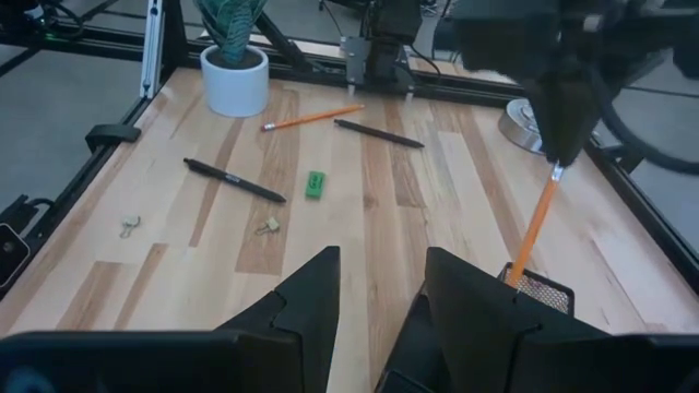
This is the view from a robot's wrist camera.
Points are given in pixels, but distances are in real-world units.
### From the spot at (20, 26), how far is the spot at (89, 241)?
It's about 47.6 cm.

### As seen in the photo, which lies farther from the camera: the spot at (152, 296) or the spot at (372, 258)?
It's the spot at (372, 258).

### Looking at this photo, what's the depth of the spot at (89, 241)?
It's 35.3 cm away.

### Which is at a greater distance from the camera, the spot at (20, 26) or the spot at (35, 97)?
The spot at (35, 97) is more distant.

